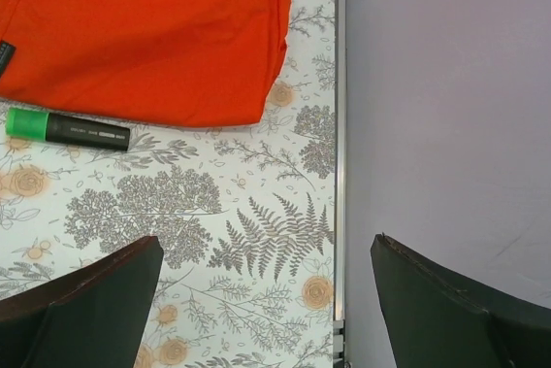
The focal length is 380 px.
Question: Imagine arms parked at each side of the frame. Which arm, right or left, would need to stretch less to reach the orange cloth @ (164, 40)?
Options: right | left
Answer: left

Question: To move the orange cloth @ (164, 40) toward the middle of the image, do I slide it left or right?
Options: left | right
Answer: right

